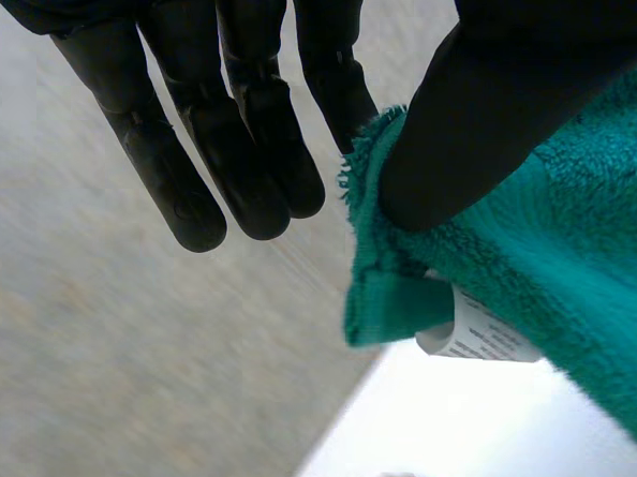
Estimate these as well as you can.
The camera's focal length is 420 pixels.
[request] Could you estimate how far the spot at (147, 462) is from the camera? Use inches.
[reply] 21.1in
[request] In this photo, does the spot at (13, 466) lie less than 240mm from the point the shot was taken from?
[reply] nope
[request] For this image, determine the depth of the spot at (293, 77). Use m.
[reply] 0.700m
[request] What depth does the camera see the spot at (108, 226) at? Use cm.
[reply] 55.9cm
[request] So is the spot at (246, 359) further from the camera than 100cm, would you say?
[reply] nope
